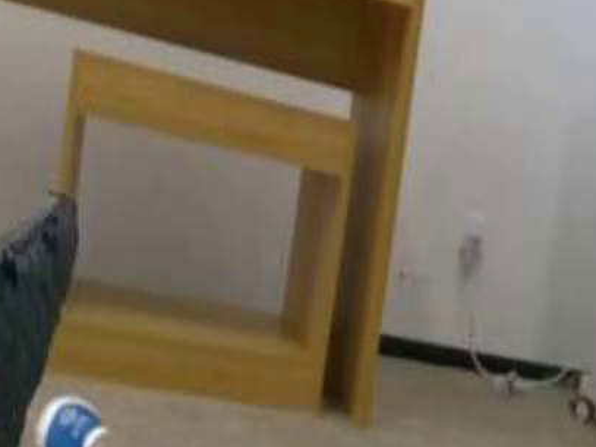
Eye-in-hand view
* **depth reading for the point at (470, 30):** 2.27 m
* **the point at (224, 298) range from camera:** 2.15 m
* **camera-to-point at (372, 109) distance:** 1.69 m
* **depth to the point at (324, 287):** 1.58 m
